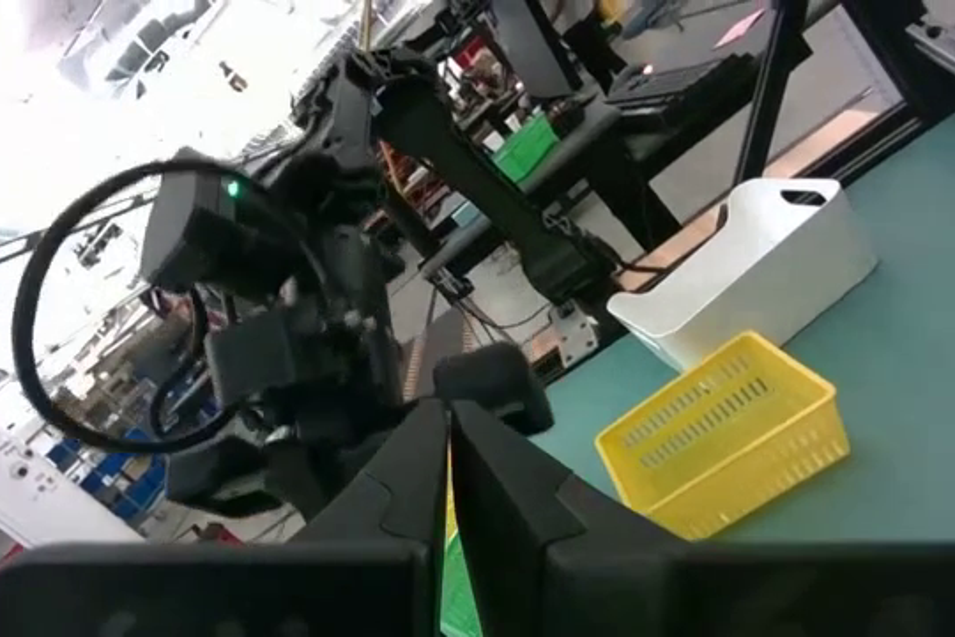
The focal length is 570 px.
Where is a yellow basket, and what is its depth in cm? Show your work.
Pixel: (734, 434)
Opposite edges: (686, 373), (763, 503)
Size in the image = √((763 − 686)² + (503 − 373)²) = 151 px
Physical size ≈ 11.7 cm
Depth = focal length × physical size ÷ size in the image = 570 × 11.7 ÷ 151 = 44.2 cm
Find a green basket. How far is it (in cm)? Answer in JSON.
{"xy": [529, 142], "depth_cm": 109.5}
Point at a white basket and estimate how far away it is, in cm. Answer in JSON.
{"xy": [782, 262], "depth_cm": 46.6}
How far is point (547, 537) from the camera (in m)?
0.06
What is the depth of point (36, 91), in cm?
342.8
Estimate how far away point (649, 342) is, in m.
0.54
